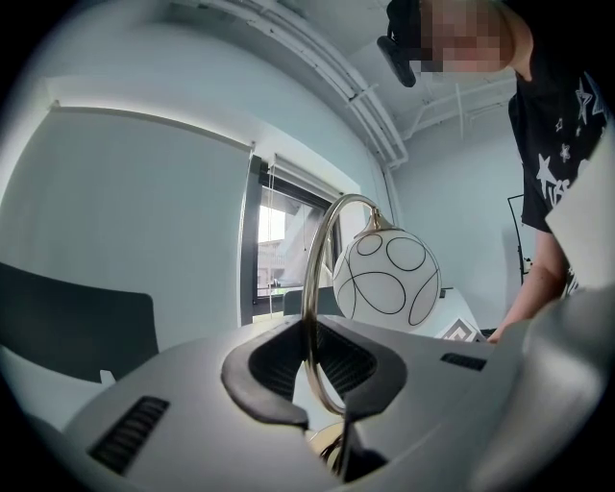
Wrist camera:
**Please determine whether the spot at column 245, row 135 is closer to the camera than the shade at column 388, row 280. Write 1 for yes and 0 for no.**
0

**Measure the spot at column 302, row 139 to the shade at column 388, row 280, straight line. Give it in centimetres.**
I get 86.5 centimetres.

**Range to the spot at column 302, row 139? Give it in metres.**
It's about 0.708 metres away.

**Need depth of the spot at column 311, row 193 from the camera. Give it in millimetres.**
I'd say 1082 millimetres.

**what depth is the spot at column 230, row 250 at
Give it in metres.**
0.520 metres from the camera.

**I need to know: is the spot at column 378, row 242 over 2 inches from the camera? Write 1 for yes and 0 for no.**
1

